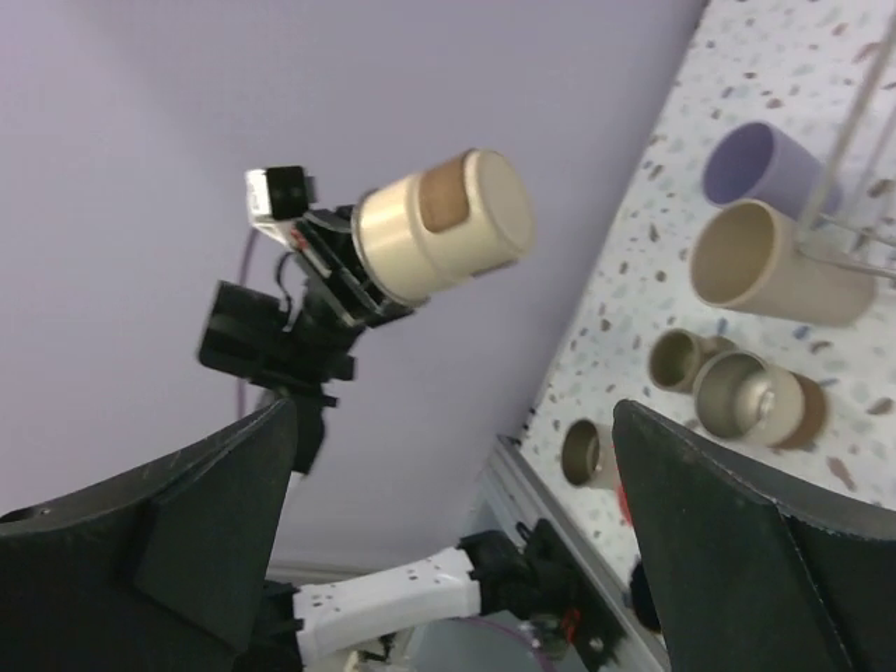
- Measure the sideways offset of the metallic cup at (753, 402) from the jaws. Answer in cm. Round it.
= right by 27
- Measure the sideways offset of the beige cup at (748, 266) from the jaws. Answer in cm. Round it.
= right by 24
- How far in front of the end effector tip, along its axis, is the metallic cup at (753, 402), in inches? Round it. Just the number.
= 8
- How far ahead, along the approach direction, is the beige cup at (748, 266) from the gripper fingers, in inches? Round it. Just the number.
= 10
